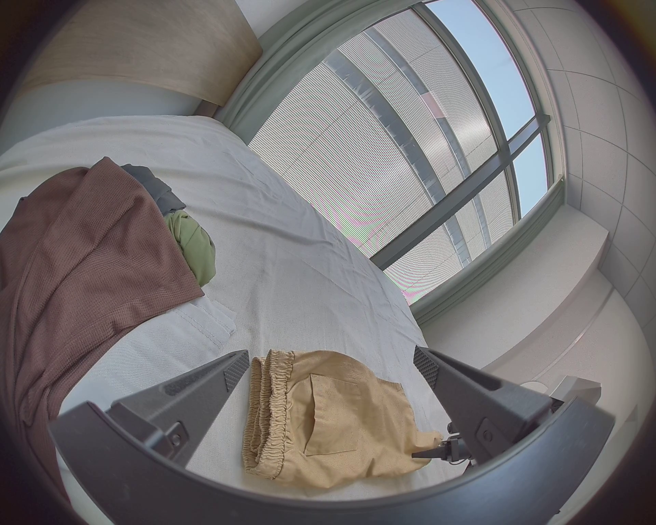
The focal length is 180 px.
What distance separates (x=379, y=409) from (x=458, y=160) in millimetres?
1674

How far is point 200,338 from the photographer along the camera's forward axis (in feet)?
0.556

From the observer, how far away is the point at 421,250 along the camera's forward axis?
1459mm

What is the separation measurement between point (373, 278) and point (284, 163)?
0.920m

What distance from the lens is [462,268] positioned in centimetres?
160.0

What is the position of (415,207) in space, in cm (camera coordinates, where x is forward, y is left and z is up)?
(131.8, -71.8, 45.3)

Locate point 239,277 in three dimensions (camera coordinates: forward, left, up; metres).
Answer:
(0.311, 0.165, -0.026)

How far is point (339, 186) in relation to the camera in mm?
1160

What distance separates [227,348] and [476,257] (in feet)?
7.132

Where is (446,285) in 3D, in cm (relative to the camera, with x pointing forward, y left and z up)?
(163.1, -123.0, -22.9)

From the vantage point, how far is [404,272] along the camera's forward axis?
1585 millimetres

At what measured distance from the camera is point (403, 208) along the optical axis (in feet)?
4.295

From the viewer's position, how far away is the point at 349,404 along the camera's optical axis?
27.2 centimetres

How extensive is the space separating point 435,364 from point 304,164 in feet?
3.960

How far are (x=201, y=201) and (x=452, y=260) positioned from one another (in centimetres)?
197.0

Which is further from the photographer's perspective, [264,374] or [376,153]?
[376,153]

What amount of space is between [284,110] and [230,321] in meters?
1.171

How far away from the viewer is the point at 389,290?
1.223 metres

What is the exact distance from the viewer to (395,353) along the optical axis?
0.605 m

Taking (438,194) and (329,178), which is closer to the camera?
(329,178)

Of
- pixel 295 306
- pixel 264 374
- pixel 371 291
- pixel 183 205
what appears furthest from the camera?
pixel 371 291

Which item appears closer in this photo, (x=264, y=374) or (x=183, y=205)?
(x=264, y=374)

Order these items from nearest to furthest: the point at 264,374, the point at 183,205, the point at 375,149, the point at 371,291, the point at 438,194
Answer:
1. the point at 264,374
2. the point at 183,205
3. the point at 371,291
4. the point at 375,149
5. the point at 438,194
